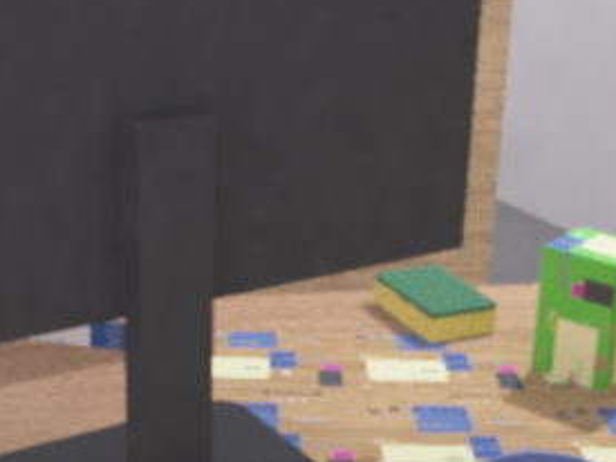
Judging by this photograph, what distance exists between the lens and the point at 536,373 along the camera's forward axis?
1109 mm

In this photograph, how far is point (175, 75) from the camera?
2.671ft

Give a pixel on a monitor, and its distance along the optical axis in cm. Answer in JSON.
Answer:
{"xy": [70, 95], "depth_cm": 77.8}

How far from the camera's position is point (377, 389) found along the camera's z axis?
106.9 centimetres

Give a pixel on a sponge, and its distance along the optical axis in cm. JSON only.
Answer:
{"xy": [435, 303], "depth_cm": 117.4}

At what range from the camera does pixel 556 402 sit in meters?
1.056

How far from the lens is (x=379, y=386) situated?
107.3cm
